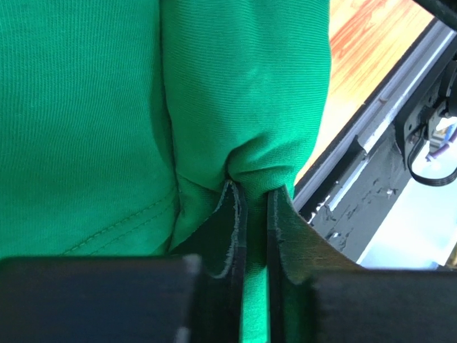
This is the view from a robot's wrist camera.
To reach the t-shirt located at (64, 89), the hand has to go left.
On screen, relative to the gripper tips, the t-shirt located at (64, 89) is higher.
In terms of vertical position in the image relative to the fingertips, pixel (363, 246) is further down.
